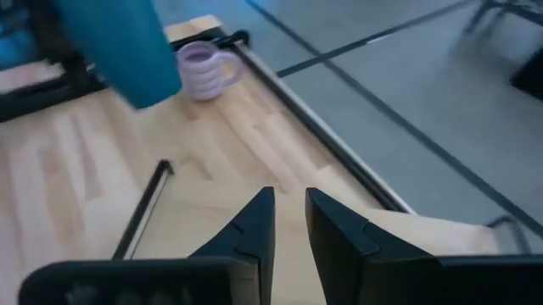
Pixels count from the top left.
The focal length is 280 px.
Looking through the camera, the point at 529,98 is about 2028 millimetres away.
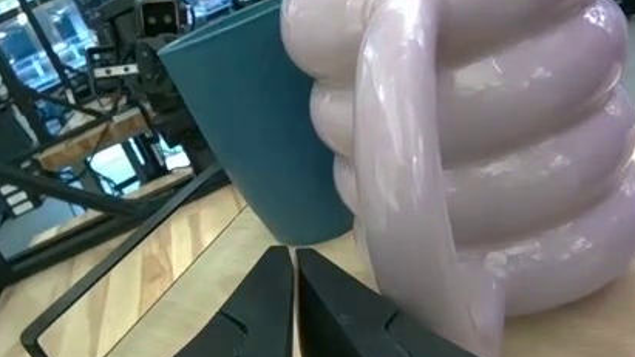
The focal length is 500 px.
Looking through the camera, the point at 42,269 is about 709 millimetres away.
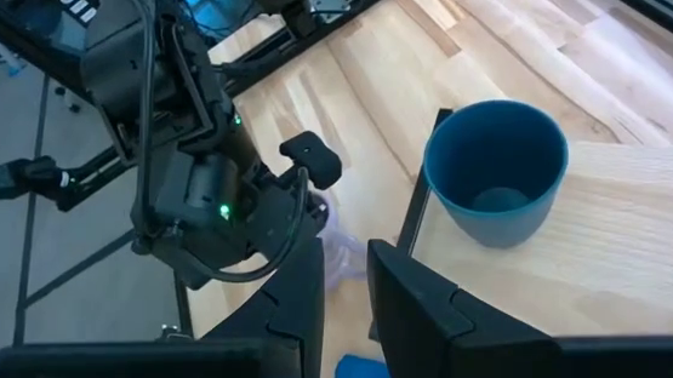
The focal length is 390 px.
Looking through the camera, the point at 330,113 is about 639 millimetres away.
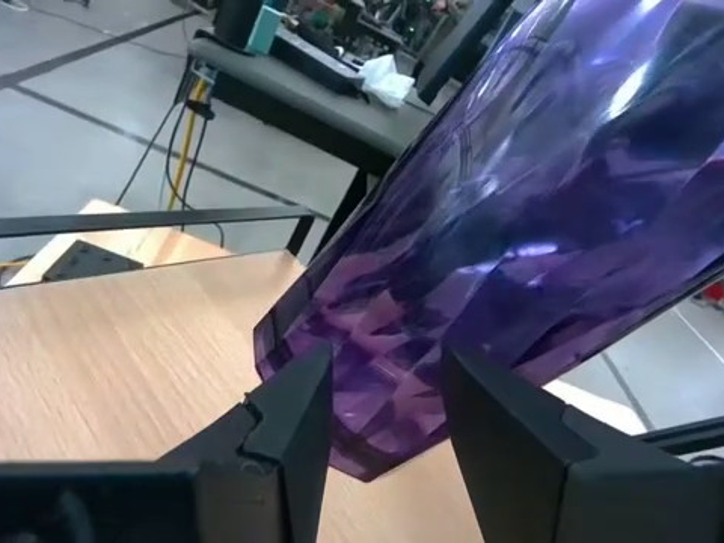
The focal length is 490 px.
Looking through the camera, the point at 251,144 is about 2738 millimetres away.
